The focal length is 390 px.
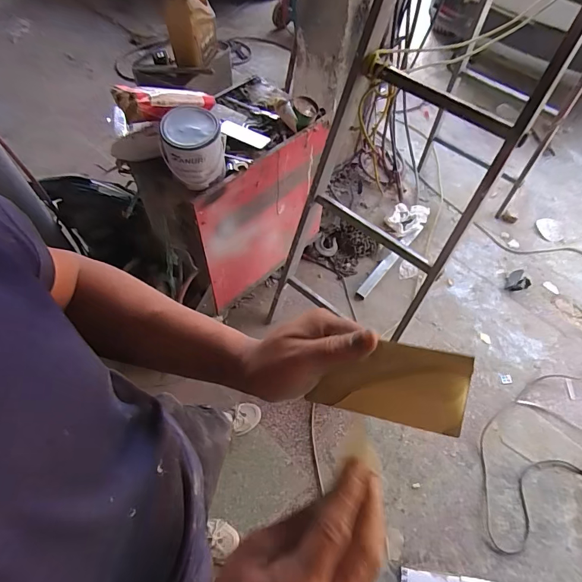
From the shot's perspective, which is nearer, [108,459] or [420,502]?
[108,459]

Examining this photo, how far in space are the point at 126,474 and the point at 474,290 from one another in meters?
1.839

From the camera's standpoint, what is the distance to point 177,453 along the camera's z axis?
1.297 feet

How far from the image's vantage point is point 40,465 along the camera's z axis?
240 mm

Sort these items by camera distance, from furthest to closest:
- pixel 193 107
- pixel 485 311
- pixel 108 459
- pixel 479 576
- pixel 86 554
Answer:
pixel 485 311, pixel 479 576, pixel 193 107, pixel 108 459, pixel 86 554

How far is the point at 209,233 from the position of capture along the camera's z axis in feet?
3.955

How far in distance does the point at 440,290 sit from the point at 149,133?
138.1 cm

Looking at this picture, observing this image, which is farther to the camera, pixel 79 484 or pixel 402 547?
pixel 402 547

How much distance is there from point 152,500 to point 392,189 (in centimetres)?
207.8

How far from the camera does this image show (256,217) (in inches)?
56.84

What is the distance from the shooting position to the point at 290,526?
0.969 feet

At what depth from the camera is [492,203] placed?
2099 mm

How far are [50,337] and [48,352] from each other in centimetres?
1.4

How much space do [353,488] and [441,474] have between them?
1.333 metres

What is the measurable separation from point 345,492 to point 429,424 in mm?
90

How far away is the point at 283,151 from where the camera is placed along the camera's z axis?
1.242 m

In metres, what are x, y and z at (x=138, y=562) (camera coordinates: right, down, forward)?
(-0.122, 0.217, 0.314)

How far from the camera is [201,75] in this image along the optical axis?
159.6 centimetres

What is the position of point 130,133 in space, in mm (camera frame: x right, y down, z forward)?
(-448, -439, 1094)

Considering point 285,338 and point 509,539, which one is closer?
point 285,338

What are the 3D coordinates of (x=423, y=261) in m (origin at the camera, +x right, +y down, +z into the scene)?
(0.368, -0.084, 1.093)

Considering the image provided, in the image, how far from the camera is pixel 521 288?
6.088 feet

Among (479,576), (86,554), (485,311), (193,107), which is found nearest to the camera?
(86,554)
